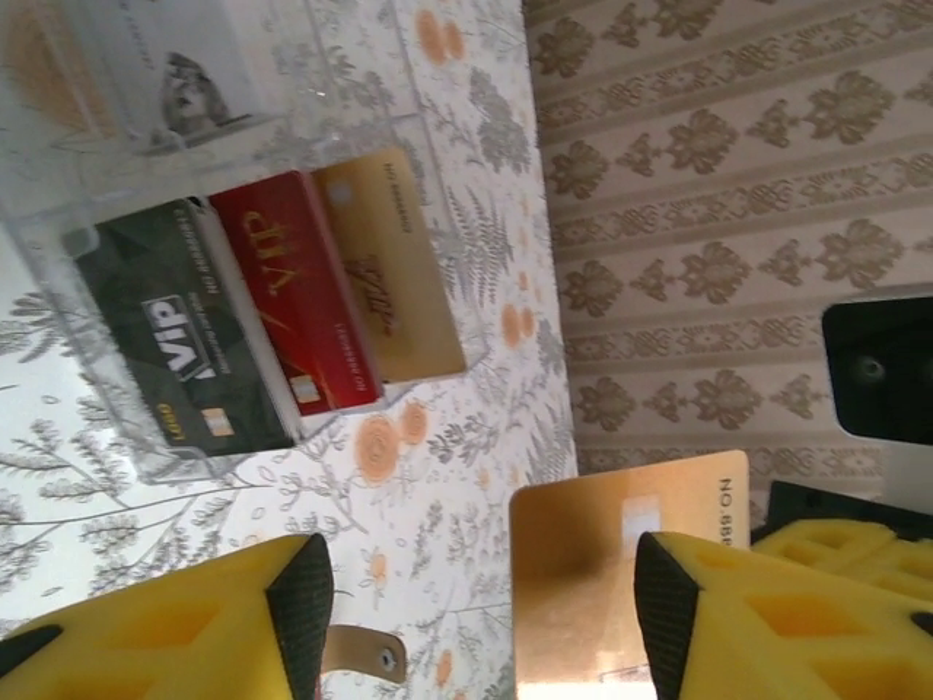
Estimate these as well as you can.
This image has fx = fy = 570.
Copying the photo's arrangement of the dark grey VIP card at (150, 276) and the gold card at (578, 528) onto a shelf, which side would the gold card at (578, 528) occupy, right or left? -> right
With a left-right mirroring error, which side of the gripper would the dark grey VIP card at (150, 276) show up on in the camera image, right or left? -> right
